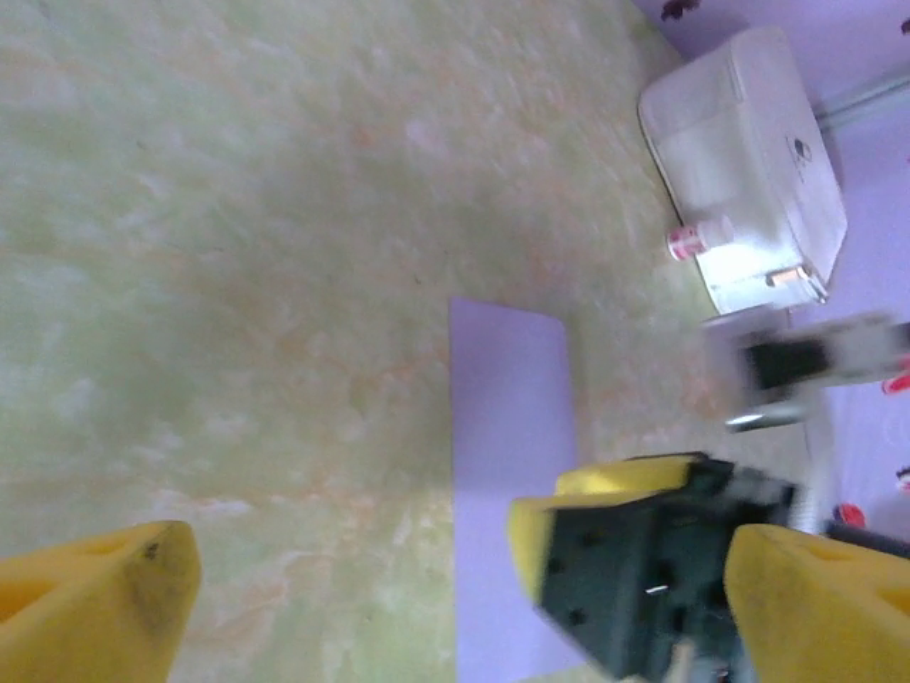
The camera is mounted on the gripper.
<question>After going 0.3 meters forward, am I still short of the sheet near <505, 471>?</question>
<answer>no</answer>
<question>L/R offset to the sheet near <505, 471> from the tips? (in meters)</question>
<answer>right by 0.024 meters</answer>
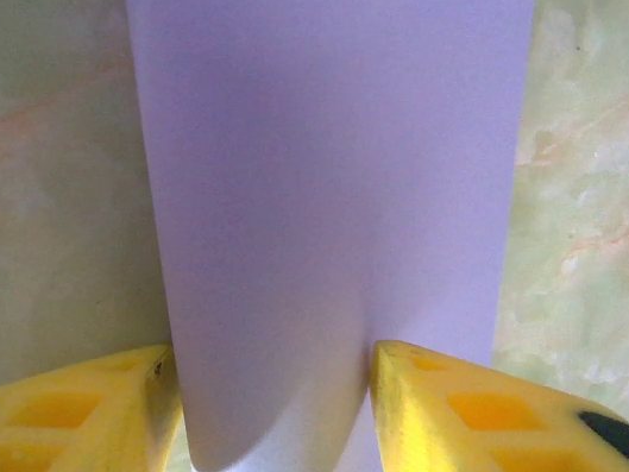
<question>After going 0.02 meters forward, am I still short of the sheet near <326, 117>?</question>
<answer>no</answer>
<question>L/R offset to the sheet from the tips? (in meters)</question>
<answer>right by 0.009 meters</answer>
